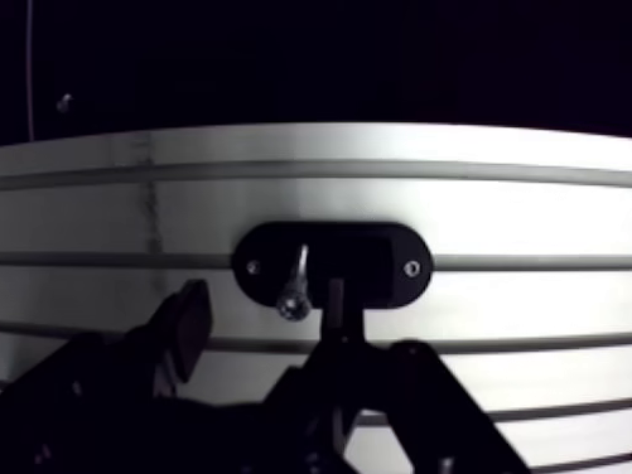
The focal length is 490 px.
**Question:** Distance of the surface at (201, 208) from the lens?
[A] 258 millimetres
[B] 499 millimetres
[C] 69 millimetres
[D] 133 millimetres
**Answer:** A

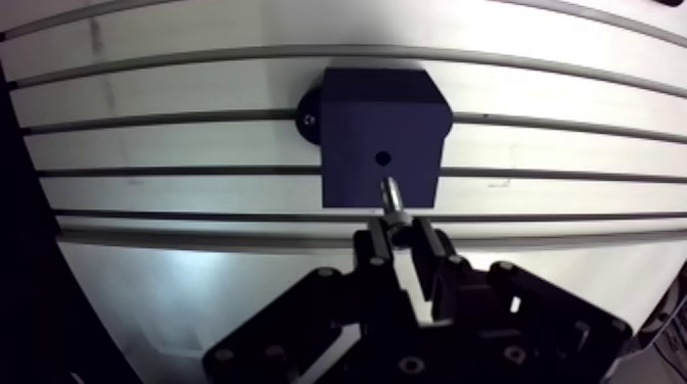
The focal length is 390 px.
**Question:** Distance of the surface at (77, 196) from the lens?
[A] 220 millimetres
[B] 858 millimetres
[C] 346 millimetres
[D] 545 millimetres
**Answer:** C

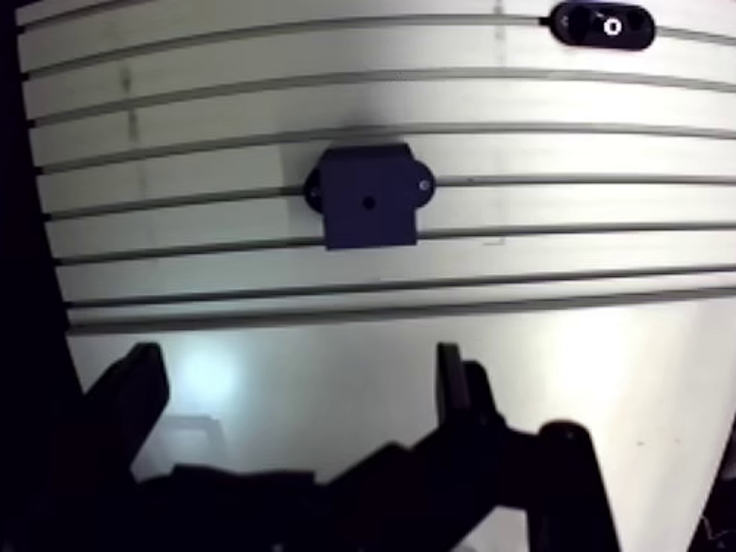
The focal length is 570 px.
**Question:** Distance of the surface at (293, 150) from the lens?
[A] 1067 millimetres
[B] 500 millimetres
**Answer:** B

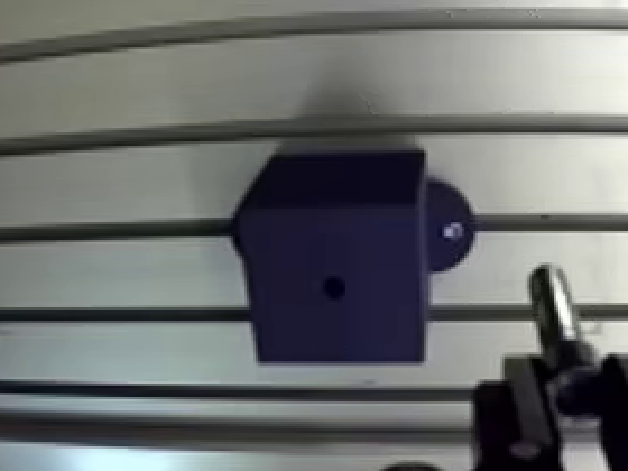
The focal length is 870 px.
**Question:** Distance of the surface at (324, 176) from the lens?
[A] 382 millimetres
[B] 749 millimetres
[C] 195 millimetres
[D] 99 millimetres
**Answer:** A

